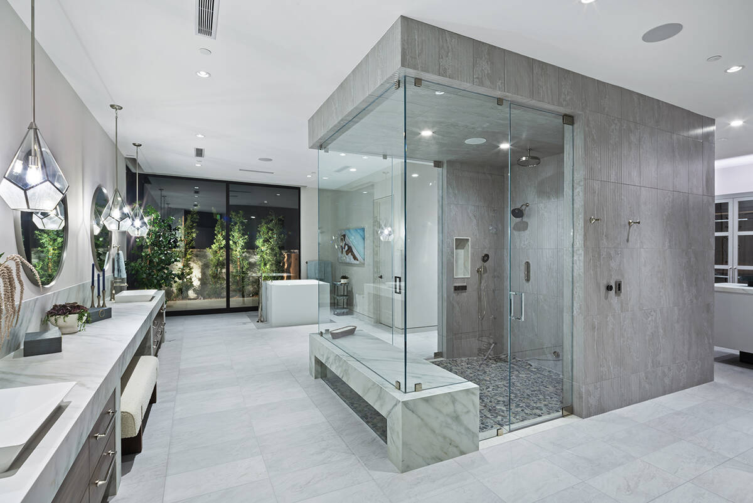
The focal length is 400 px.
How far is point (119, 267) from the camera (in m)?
4.863
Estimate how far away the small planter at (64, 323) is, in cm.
263.9
